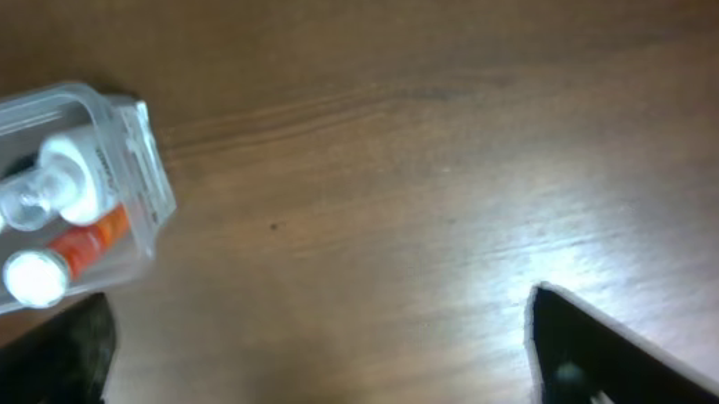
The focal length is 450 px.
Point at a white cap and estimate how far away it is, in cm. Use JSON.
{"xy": [36, 270], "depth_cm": 25.6}
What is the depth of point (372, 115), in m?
0.37
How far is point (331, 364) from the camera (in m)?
0.42
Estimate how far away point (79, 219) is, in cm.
29.2
